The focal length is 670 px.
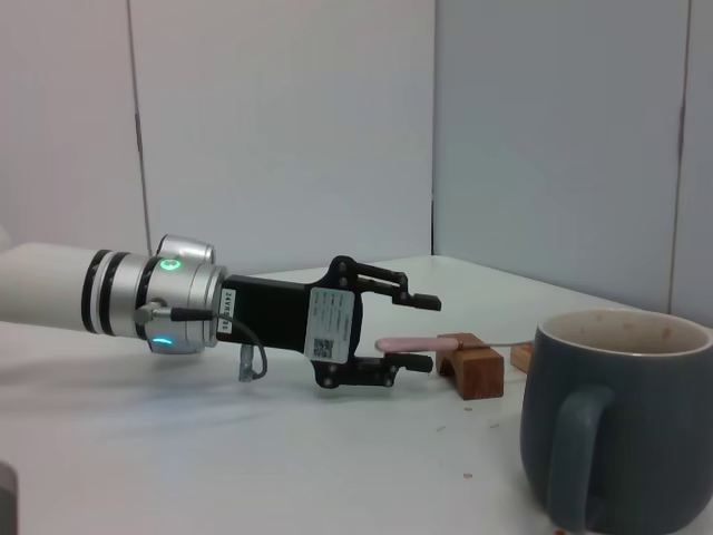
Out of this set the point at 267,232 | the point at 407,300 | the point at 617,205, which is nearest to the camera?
the point at 407,300

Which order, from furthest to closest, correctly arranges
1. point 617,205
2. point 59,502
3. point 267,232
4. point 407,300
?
1. point 267,232
2. point 617,205
3. point 407,300
4. point 59,502

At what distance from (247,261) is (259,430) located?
478 millimetres

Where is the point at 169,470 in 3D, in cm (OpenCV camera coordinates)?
(-10.7, 11.1, 37.4)

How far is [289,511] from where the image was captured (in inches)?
13.06

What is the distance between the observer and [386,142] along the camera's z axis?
92.9cm

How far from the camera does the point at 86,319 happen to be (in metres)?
0.438

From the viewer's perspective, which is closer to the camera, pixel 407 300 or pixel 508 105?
pixel 407 300

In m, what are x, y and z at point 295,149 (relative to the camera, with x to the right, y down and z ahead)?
(-0.088, -0.154, 0.873)

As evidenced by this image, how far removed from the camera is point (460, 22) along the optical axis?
883 mm

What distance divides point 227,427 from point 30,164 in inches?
18.68

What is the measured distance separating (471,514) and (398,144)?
0.676 m

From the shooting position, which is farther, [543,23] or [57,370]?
[543,23]

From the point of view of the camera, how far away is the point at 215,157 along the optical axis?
830 millimetres

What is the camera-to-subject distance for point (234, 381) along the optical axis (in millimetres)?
505

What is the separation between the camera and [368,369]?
46.5cm

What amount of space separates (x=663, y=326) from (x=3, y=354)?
1.672 ft

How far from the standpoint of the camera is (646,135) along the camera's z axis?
67.4cm

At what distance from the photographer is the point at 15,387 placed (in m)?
0.498

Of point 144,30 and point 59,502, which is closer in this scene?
point 59,502

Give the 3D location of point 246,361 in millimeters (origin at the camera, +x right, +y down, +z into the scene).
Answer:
(-83, 65, 477)

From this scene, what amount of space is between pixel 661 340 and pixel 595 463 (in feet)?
0.283

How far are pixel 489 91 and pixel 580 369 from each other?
61.8cm
